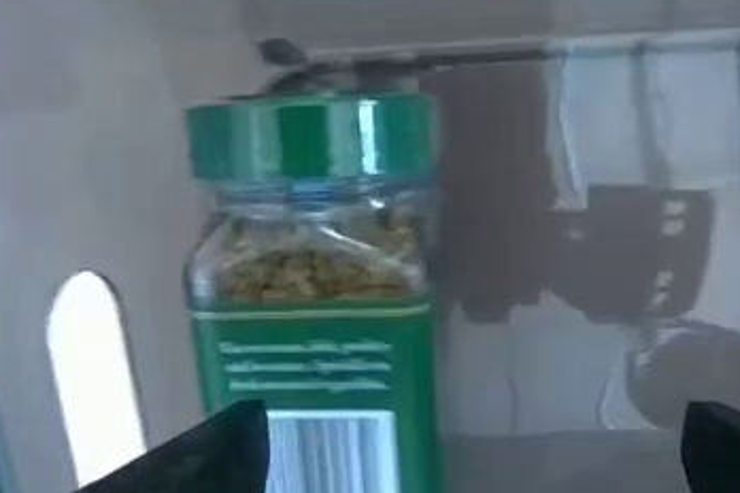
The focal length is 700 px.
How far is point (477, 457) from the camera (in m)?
0.175
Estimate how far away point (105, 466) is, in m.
0.181
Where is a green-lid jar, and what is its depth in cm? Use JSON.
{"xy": [313, 370], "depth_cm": 11.9}
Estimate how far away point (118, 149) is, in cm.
15.6
